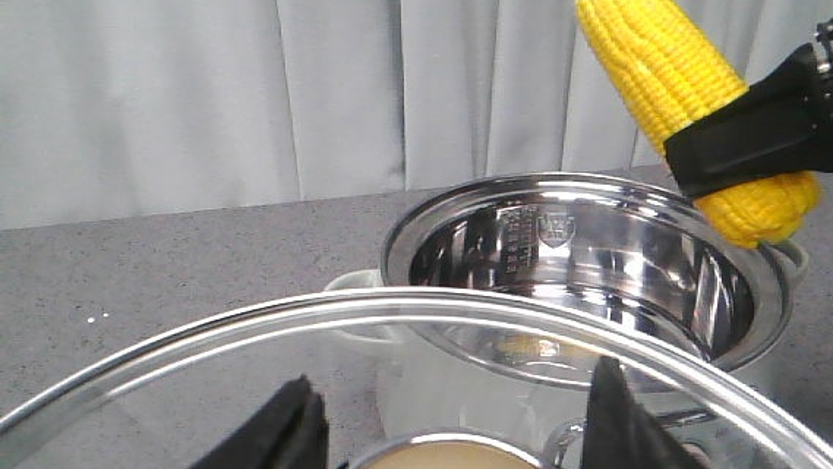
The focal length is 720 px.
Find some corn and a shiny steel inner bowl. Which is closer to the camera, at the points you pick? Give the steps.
Corn: pixel (668, 72), depth: about 33.9 cm
Shiny steel inner bowl: pixel (612, 248), depth: about 52.2 cm
Depths: 33.9 < 52.2
Answer: corn
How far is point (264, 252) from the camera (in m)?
0.689
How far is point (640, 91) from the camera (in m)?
0.350
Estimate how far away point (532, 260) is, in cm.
53.6
